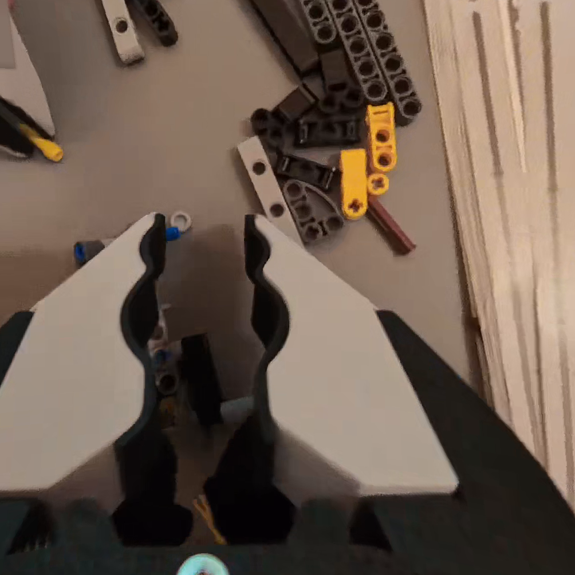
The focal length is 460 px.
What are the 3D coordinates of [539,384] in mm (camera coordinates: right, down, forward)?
(79, 31, 168)

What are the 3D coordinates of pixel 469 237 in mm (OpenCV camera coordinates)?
(59, -17, 168)

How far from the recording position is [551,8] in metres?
0.164

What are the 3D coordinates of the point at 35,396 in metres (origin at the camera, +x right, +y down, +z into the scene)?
(-0.042, 0.018, 0.071)

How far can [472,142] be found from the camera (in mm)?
166

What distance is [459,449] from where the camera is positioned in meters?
0.074

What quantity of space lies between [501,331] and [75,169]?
0.533ft

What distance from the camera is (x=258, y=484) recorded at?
6.85 inches

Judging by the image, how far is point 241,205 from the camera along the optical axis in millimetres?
169

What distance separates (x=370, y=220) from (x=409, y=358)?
0.292 feet

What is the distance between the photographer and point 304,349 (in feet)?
0.288

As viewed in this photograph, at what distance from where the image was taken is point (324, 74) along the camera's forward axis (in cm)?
15.9

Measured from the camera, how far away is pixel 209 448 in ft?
0.572

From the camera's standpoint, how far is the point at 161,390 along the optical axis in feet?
0.472
